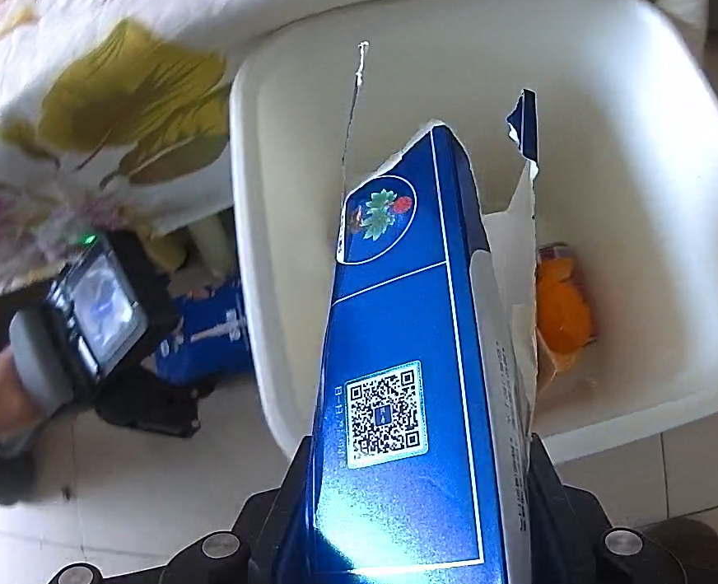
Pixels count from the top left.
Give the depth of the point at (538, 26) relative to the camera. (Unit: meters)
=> 0.233 m
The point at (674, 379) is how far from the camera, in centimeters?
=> 23.1 cm
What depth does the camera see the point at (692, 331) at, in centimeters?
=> 22.6 cm
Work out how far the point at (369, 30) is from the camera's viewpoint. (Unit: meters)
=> 0.224 m
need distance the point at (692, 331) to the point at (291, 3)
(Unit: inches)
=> 9.9 in
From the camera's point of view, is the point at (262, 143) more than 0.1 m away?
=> yes
